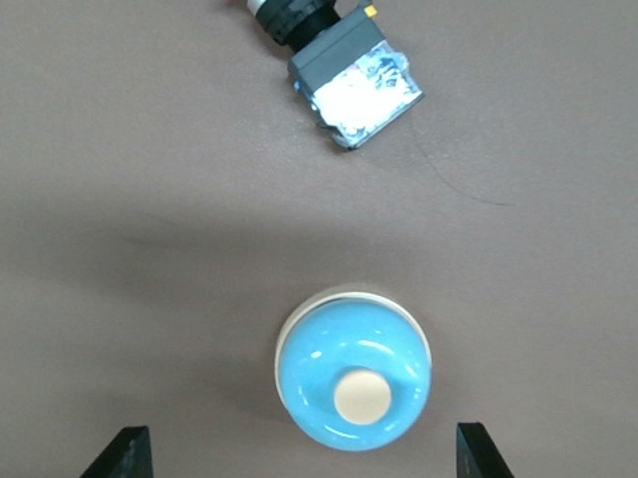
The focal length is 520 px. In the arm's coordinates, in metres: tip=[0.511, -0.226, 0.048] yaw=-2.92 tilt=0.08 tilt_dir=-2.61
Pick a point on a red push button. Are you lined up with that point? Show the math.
Red push button: at (310, 18)
Spot straight below the gripper: (303, 406)
Offset right in the image ≈ 0.006 m
Offset up in the image ≈ 0.138 m
Image right, in the arm's axes = (cos(yaw), sin(yaw)) = (cos(-2.92), sin(-2.92)) = (-0.976, -0.220)
Image up, in the arm's axes = (-sin(yaw), cos(yaw)) = (0.220, -0.976)
Move = offset right × image right + offset up × image up = 0.006 × (-0.976, -0.220) + 0.138 × (0.220, -0.976) = (0.025, -0.136) m
New position = tip + move = (0.511, -0.226) + (0.025, -0.136) = (0.536, -0.362) m
Length of the move = √(0.025² + (-0.136)²) = 0.138 m
Lined up (within 0.02 m)? 0.138 ≥ 0.02, so no
